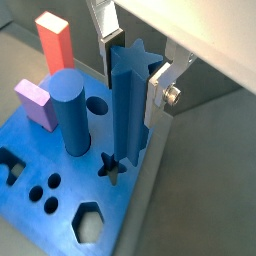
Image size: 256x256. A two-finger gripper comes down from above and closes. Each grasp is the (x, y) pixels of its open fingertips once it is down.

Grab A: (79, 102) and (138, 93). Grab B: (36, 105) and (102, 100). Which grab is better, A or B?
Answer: B

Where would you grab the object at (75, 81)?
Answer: [[45, 114], [94, 99]]

